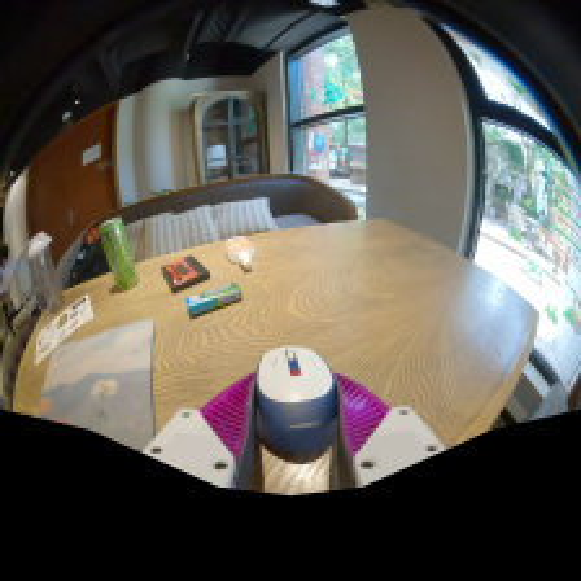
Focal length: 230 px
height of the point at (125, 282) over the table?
17 millimetres
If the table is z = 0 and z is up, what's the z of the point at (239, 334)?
0 millimetres
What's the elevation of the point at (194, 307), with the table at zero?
16 millimetres
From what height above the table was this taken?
189 millimetres
